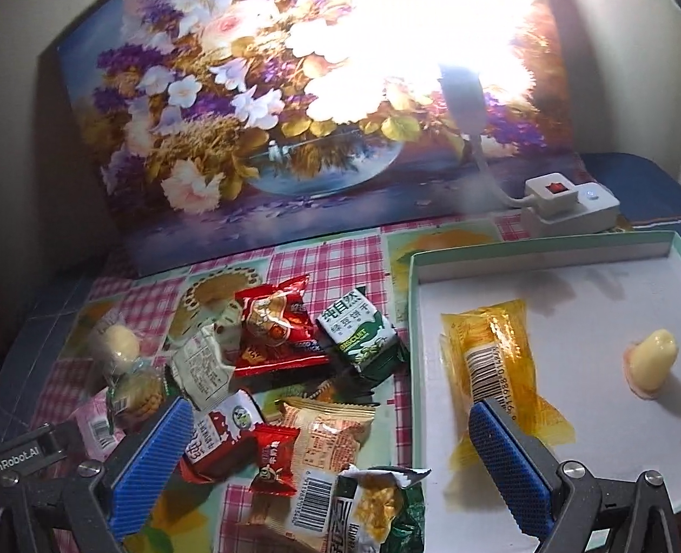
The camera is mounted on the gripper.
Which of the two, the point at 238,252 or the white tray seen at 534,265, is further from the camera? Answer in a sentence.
Out of the point at 238,252 and the white tray seen at 534,265, the one further from the camera is the point at 238,252.
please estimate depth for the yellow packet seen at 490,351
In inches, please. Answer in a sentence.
The yellow packet seen at 490,351 lies at roughly 6.8 in from the camera.
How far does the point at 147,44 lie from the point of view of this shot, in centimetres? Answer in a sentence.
The distance between the lens and the point at 147,44 is 26.6 cm.
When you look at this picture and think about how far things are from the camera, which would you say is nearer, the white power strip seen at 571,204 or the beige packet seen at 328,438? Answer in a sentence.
Measured from the camera, the closer of the white power strip seen at 571,204 and the beige packet seen at 328,438 is the beige packet.
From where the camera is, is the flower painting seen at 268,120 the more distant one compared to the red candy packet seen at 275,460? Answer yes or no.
yes
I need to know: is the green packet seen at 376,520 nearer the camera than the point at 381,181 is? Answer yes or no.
yes
